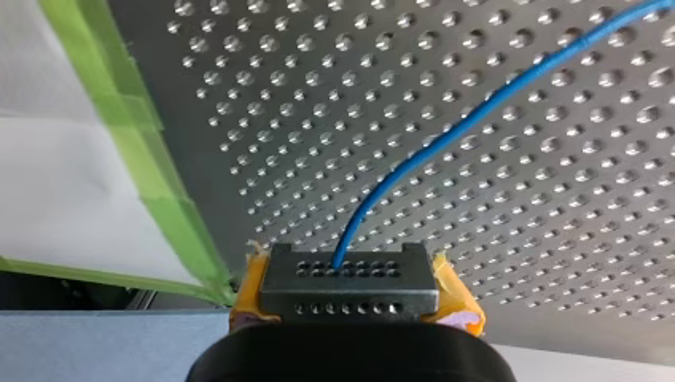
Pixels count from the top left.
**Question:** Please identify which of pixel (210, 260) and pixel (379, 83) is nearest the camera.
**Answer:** pixel (379, 83)

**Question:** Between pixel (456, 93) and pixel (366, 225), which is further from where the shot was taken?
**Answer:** pixel (366, 225)

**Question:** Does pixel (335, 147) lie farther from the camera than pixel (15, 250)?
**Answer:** No.

